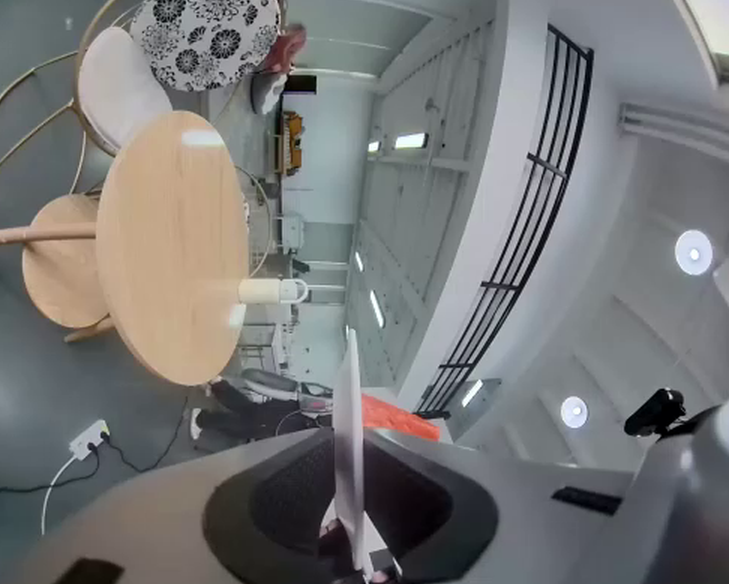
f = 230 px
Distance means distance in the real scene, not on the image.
Query: Tell me how far it is between point column 441, row 272 and point column 548, row 308.
Result: 2.19 metres
Query: How far back from the lens is point column 318, row 108?
Result: 5.08 metres
Query: Please compute the straight-line distance between point column 498, row 180 and point column 431, row 128.
Result: 1.69 metres
Query: Straight-line distance, point column 294, row 156 to point column 459, row 359?
Result: 6.13 metres
Query: What's farther from the viewpoint: point column 294, row 156 or point column 431, row 128?
Result: point column 294, row 156
Query: Depth of point column 498, row 180 from the viewer?
Result: 1.82 metres
Query: Is point column 441, row 272 further away from the camera than point column 459, row 359?
Result: no
Query: Is point column 548, row 308 in excess of 7 metres from the lens?
Result: no
